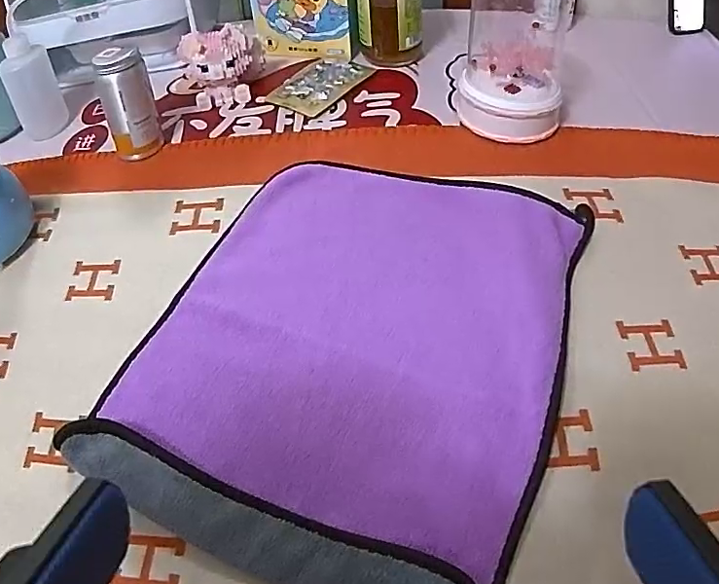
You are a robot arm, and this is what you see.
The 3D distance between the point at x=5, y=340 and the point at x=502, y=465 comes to 16 inches.
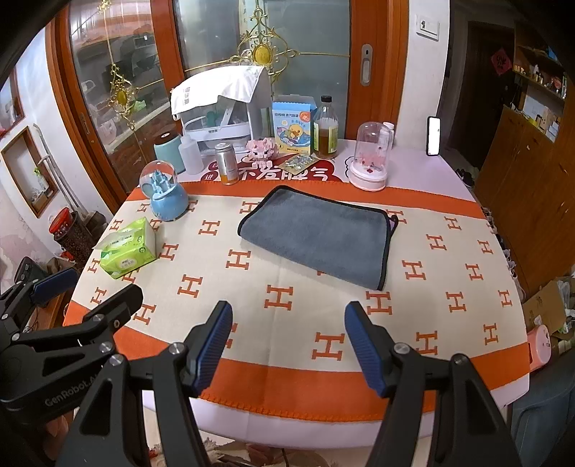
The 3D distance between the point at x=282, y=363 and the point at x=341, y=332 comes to 4 inches.
